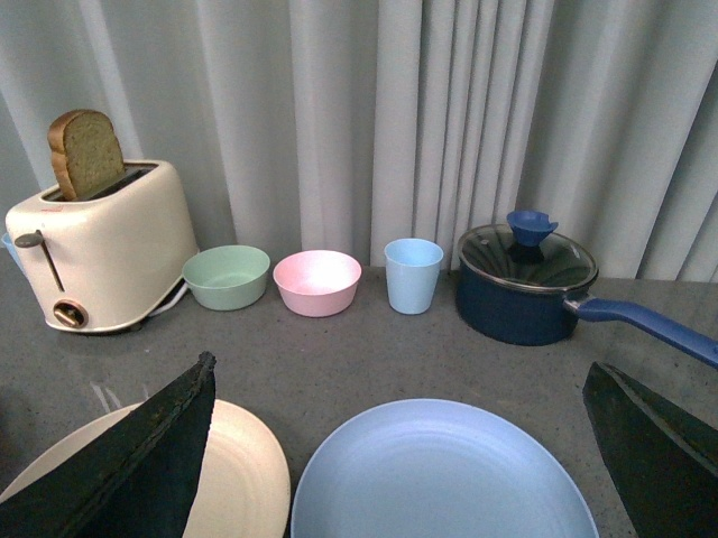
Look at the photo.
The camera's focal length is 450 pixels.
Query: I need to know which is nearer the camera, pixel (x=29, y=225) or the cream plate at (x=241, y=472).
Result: The cream plate at (x=241, y=472)
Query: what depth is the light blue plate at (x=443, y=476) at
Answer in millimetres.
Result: Around 379 mm
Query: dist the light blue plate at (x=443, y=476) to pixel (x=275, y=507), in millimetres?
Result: Around 142 mm
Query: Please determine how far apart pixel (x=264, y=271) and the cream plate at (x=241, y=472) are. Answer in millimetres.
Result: Around 290 mm
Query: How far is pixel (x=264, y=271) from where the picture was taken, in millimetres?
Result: Around 608 mm
